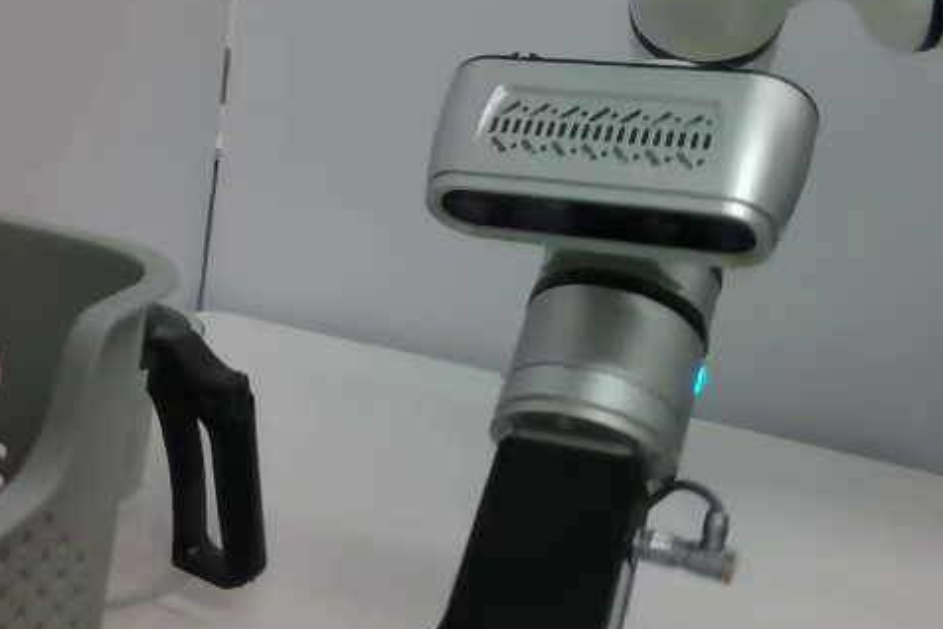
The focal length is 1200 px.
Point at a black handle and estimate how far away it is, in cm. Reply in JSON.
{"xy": [194, 388], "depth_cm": 50.4}
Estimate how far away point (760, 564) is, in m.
0.677
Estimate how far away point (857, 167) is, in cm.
85.8
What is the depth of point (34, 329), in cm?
38.1
